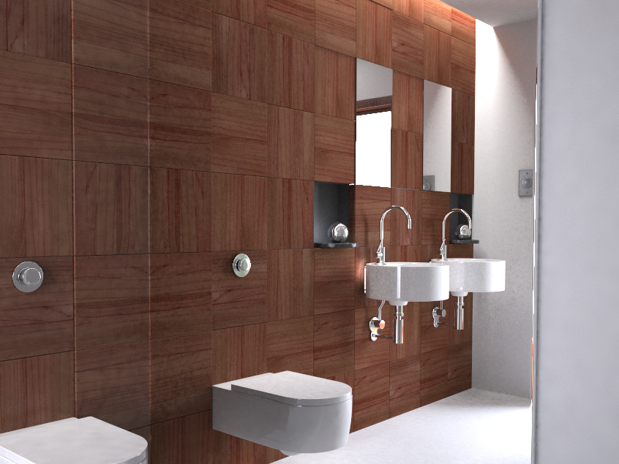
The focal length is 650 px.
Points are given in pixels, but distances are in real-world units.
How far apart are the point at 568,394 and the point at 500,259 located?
1.05ft

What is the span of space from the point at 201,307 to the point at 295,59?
865 mm

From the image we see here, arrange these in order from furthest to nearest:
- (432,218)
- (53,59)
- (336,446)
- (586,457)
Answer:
(53,59) → (336,446) → (432,218) → (586,457)

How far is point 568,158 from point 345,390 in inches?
32.6

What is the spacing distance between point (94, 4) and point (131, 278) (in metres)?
0.95

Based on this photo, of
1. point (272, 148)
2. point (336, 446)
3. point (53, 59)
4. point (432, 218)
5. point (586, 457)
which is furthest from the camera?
point (53, 59)

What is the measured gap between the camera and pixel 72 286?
7.03 feet

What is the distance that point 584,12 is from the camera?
137cm

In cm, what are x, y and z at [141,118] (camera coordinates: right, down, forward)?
(-61, -41, 234)

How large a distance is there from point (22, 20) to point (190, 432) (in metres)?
1.45

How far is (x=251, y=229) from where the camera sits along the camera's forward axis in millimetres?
2006

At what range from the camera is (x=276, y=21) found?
6.34 ft

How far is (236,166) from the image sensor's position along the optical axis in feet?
6.72

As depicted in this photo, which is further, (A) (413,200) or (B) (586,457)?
(A) (413,200)

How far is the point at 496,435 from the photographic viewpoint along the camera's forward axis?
1.47 meters

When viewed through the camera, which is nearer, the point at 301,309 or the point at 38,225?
the point at 301,309

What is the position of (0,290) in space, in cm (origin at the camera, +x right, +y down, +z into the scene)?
(-95, 18, 197)

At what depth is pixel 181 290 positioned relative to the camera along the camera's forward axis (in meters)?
2.24

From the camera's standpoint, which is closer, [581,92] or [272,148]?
[581,92]

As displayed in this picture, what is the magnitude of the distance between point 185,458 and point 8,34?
1498mm

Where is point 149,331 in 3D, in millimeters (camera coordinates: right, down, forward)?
(-588, 366, 2366)

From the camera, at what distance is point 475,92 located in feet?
4.95

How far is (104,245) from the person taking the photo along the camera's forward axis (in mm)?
2228
